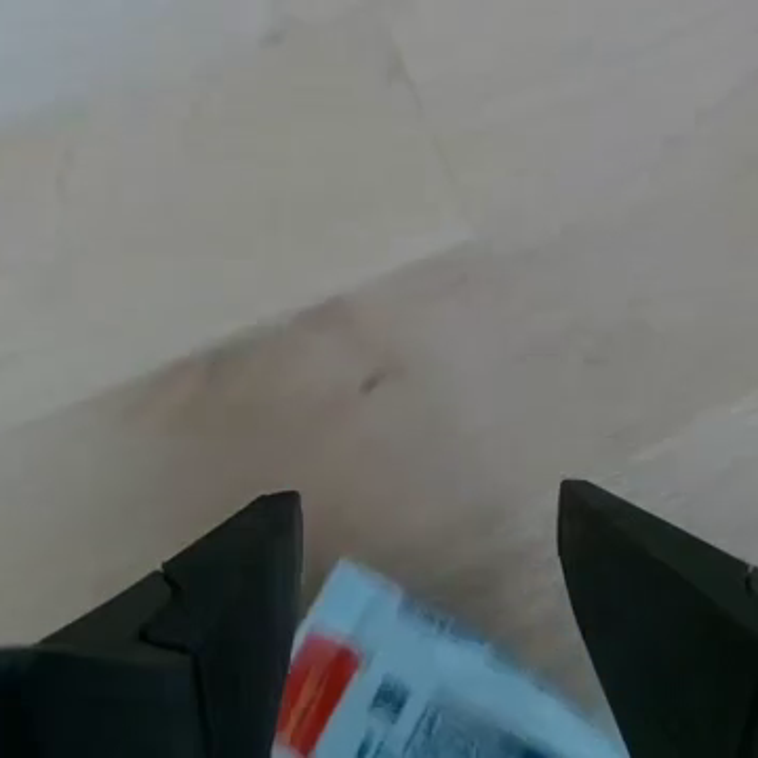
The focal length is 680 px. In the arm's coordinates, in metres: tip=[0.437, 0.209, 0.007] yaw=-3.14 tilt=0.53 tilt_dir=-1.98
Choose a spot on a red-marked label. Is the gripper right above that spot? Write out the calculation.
Red-marked label: pixel (401, 679)
Spot straight below the gripper: (414, 503)
Gap right in the image ≈ -0.003 m
Gap up in the image ≈ -0.028 m
Image right, in the arm's axes = (cos(yaw), sin(yaw)) = (cos(-3.14), sin(-3.14)) = (-1.000, -0.002)
Image up, in the arm's axes = (-sin(yaw), cos(yaw)) = (0.002, -1.000)
Move = gap right × image right + gap up × image up = -0.003 × (-1.000, -0.002) + (-0.028) × (0.002, -1.000) = (0.003, 0.028) m
Goal = tip + move = (0.437, 0.209) + (0.003, 0.028) = (0.440, 0.237) m
Length of the move = √(0.003² + 0.028²) = 0.028 m
Lined up (within 0.02 m)? 0.028 ≥ 0.02, so no
